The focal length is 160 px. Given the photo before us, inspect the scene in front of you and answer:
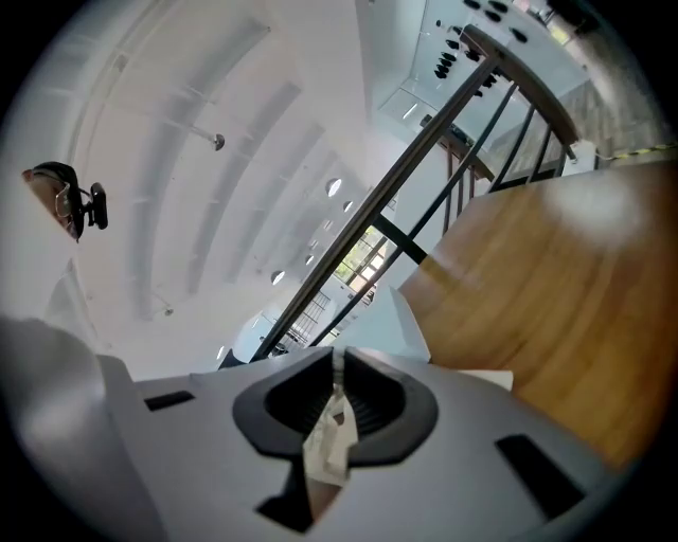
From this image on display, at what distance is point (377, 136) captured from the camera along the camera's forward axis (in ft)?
8.922

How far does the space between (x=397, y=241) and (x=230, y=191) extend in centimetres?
354.2

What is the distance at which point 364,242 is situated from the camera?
684.1 centimetres

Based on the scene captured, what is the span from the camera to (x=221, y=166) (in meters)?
2.257

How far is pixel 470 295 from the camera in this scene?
8.77 inches

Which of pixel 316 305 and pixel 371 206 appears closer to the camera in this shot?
pixel 371 206

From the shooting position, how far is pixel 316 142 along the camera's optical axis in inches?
145.27

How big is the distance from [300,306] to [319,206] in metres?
5.699

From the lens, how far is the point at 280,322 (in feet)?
2.619

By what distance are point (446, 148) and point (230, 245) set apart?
4.938 metres

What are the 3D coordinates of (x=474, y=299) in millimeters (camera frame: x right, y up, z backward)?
(221, -53, -212)

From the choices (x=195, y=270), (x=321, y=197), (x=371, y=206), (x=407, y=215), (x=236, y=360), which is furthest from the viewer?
(x=321, y=197)

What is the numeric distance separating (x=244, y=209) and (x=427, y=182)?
12.443 feet

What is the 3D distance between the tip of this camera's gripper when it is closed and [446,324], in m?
0.238

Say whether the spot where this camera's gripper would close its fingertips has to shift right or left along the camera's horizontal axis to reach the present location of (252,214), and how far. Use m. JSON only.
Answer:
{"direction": "left", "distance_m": 2.228}

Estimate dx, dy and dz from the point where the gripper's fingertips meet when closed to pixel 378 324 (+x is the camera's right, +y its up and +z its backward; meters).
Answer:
(0.092, -0.071, -0.217)

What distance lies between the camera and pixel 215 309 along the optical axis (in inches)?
149.87

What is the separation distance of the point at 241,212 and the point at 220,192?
741 millimetres

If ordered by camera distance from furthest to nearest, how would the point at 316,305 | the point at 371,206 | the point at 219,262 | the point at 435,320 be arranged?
the point at 316,305 → the point at 219,262 → the point at 371,206 → the point at 435,320

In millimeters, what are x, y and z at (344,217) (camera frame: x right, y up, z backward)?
(248, 1975, -6246)

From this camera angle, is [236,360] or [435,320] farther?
[236,360]

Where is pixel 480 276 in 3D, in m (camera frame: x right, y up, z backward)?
(0.249, -0.018, -0.225)

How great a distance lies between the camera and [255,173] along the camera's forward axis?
2937mm

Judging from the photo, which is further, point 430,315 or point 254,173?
point 254,173

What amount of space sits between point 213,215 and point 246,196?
0.846 meters

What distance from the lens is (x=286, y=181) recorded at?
3.959 m

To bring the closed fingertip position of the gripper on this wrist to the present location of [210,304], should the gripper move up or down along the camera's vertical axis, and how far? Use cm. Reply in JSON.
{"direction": "down", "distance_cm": 102.4}
